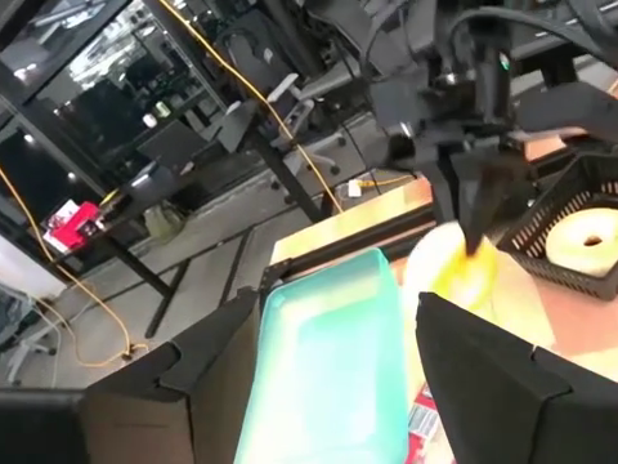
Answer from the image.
distance camera the spot at (46, 201)

3.82 m

the depth at the spot at (547, 128)?

0.25 m

From the camera, how far is the spot at (104, 187)?

3.80 m

Is the gap between the camera and the spot at (7, 120) smaller than 8 m? (yes/no)

yes

Is the spot at (71, 355) farther from the camera than the spot at (10, 255)? (yes/no)

no

Can you tell how far the spot at (466, 233) is from the camera?

0.31 m

